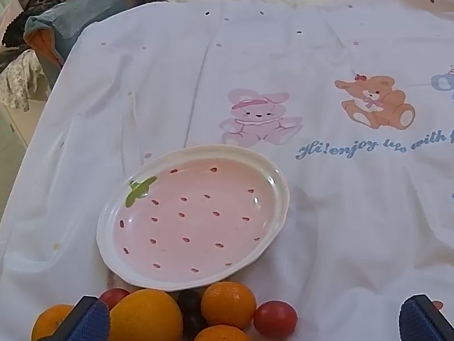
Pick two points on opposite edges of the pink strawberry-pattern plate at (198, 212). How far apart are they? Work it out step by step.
Real size ~ 19.7 cm
Edges: (100, 250), (286, 185)
Apparent size = sqrt((286 - 100)**2 + (250 - 185)**2) = 197 px
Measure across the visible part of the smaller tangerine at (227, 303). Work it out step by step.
Real size ~ 4.3 cm
Edges: (200, 300), (256, 308)
Apparent size = sqrt((256 - 200)**2 + (308 - 300)**2) = 57 px
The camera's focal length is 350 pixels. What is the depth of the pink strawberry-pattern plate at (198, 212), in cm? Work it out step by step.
Distance from the camera = focal length * real size / apparent size = 350 * 19.7 / 197 = 35.0 cm
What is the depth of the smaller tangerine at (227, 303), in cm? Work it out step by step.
Distance from the camera = focal length * real size / apparent size = 350 * 4.3 / 57 = 26.4 cm
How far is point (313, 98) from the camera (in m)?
0.487
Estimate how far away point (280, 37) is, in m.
0.659
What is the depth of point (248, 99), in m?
0.522
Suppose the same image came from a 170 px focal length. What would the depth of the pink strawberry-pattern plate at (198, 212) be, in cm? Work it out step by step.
Distance from the camera = focal length * real size / apparent size = 170 * 19.7 / 197 = 17.0 cm
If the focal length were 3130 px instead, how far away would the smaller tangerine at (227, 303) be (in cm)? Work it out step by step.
Distance from the camera = focal length * real size / apparent size = 3130 * 4.3 / 57 = 236.1 cm
